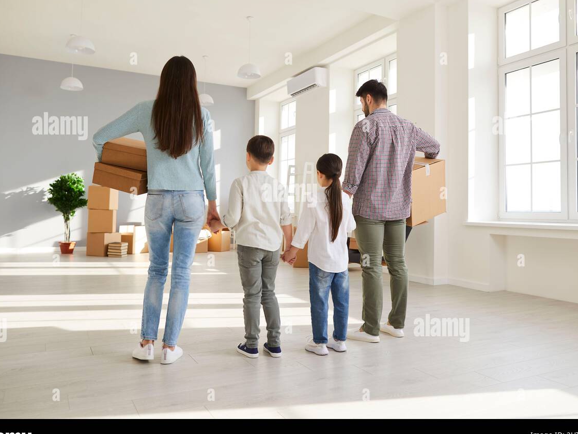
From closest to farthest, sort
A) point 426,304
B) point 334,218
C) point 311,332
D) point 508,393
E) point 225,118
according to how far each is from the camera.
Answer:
point 508,393 < point 334,218 < point 311,332 < point 426,304 < point 225,118

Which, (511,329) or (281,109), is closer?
(511,329)

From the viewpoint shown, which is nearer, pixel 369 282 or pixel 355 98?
pixel 369 282

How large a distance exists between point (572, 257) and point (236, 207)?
2.93 meters

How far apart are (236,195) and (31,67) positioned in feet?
22.7

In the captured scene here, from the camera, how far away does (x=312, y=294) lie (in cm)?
223

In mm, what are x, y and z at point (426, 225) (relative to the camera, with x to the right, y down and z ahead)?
(1333, 86, 4585)

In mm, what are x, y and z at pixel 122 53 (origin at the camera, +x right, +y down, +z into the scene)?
(-2517, -2470, 7135)

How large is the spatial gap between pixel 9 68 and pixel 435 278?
6.95m

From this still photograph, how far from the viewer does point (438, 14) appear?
4.57 m

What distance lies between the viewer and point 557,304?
3.52m

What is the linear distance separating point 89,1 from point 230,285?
369cm

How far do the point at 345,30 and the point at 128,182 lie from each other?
478 centimetres

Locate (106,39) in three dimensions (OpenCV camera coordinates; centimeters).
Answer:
(-254, -246, 656)

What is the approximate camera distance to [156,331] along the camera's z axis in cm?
212

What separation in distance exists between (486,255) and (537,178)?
0.79 meters

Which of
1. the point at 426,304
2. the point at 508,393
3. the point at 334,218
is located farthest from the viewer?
the point at 426,304

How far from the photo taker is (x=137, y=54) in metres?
7.19

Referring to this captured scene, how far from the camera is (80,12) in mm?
5666

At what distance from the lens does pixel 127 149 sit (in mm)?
2097

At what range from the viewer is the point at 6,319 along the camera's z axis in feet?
9.36

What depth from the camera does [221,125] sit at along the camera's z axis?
8832 millimetres

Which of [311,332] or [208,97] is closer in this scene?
[311,332]
